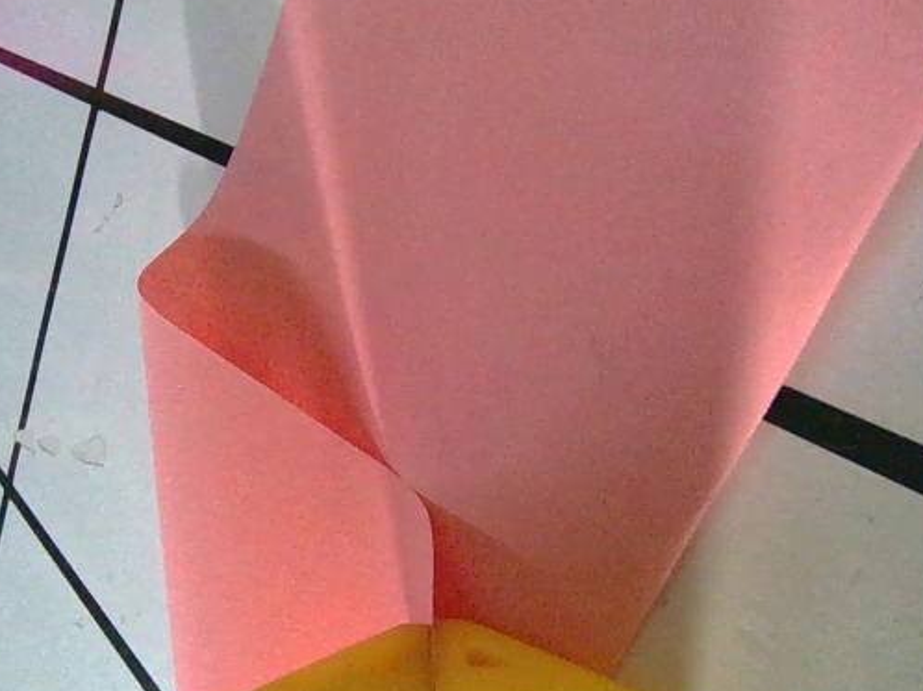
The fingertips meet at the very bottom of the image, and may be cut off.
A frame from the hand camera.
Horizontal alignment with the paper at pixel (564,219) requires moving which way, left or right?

right

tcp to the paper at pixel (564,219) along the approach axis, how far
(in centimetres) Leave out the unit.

1.9

